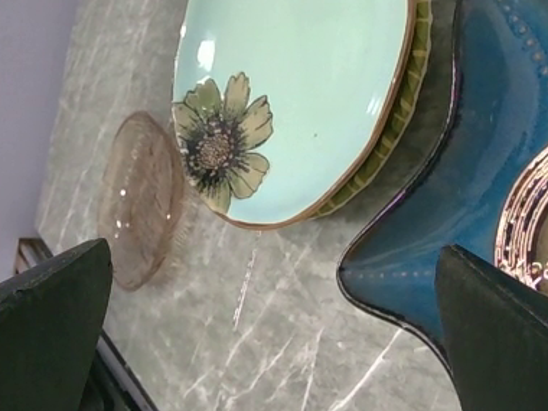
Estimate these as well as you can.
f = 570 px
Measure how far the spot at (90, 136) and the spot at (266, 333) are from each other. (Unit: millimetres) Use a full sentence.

The segment joining the spot at (90, 136) and the spot at (266, 333) has a length of 387 millimetres.

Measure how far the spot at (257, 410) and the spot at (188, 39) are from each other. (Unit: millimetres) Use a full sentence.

The segment joining the spot at (257, 410) and the spot at (188, 39) has a length of 246 millimetres.

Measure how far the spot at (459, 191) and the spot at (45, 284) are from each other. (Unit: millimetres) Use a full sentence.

The segment joining the spot at (459, 191) and the spot at (45, 284) has a length of 163 millimetres.

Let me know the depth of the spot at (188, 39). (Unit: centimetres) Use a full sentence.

In camera coordinates, the spot at (188, 39) has a depth of 38.3 centimetres.

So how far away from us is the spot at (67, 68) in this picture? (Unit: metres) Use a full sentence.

From the lens, the spot at (67, 68) is about 0.742 metres away.

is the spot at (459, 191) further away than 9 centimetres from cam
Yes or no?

yes

